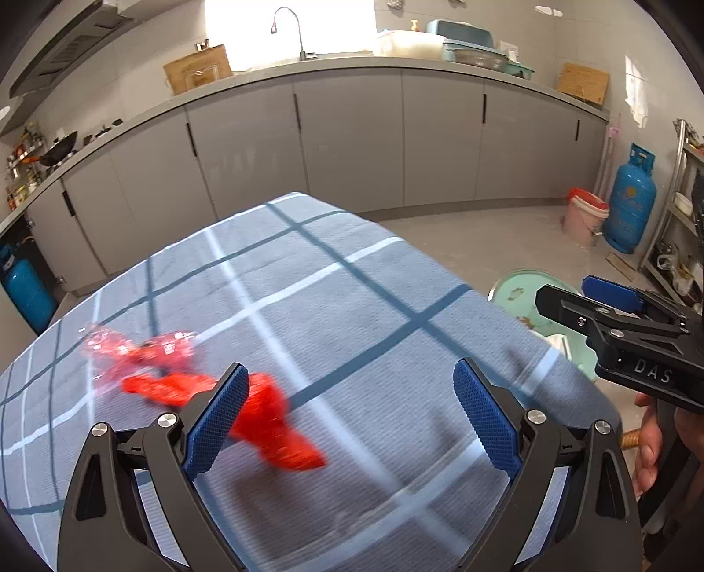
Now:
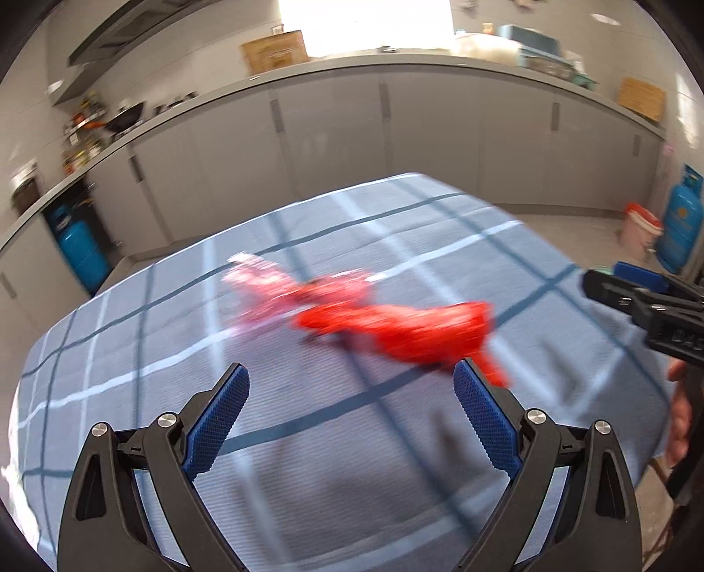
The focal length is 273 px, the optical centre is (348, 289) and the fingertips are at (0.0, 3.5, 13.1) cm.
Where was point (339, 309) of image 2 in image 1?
[144, 380]
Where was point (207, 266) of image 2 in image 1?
[94, 321]
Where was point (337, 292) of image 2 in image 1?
[159, 356]
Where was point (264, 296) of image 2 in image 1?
[111, 359]
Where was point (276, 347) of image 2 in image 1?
[126, 407]
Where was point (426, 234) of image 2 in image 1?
[275, 271]
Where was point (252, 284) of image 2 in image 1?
[101, 349]
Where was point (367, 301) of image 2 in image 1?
[188, 363]
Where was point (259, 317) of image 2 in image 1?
[113, 378]
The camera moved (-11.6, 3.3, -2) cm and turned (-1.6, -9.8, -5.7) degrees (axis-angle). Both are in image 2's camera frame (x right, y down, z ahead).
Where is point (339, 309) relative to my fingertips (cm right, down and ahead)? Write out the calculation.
In image 1: (144, 380)
Lens distortion: too large to triangulate
Depth ≈ 18.7 cm
Right of the camera = (x - centre x) · depth / focal length = (339 - 348) · 18.7 / 273 = -0.6 cm
Down from the camera = (y - centre y) · depth / focal length = (309 - 289) · 18.7 / 273 = 1.4 cm
Offset = (right, down, depth) - fingertips = (-0.6, 1.4, 18.7) - (0.0, 3.5, 13.1) = (-0.6, -2.1, 5.6) cm
Is that point where the fingertips would close? no
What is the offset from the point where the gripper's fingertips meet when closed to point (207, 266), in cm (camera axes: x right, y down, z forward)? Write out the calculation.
In image 1: (94, 321)
Lens distortion: too large to triangulate
Depth ≈ 31.6 cm
Right of the camera ≈ -18.1 cm
Down from the camera ≈ -2.9 cm
Offset = (right, down, depth) - fingertips = (-18.1, -2.9, 31.6) - (0.0, 3.5, 13.1) = (-18.1, -6.4, 18.5) cm
Is that point where the fingertips would close? no
